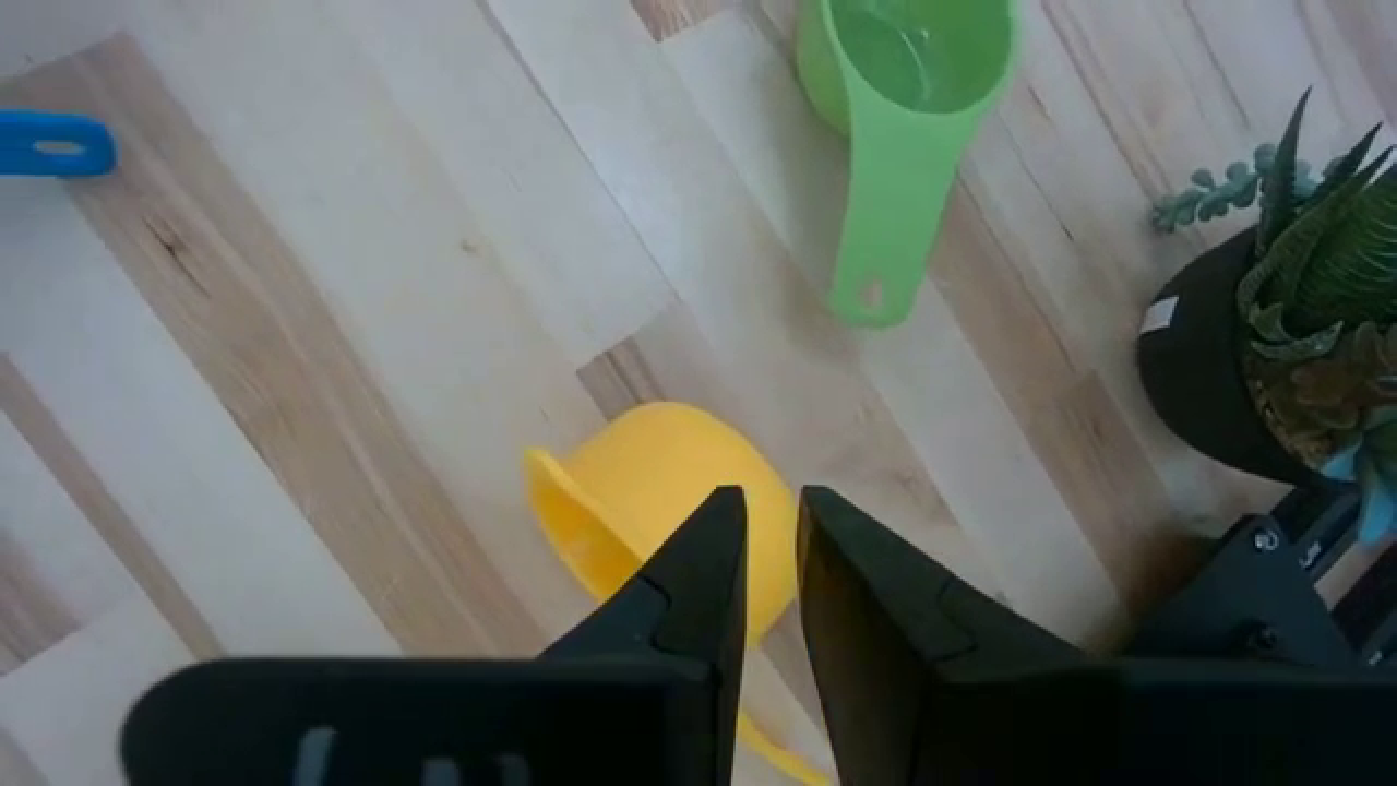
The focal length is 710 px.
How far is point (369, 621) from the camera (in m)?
0.213
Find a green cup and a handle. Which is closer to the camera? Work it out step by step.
Green cup: pixel (904, 62), depth ≈ 25.7 cm
Handle: pixel (55, 145), depth ≈ 18.5 cm
Compare the depths: 18.5 < 25.7
Closer: handle
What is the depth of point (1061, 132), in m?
0.291
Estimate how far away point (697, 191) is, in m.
0.247
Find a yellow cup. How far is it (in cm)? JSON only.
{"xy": [618, 492], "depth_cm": 17.1}
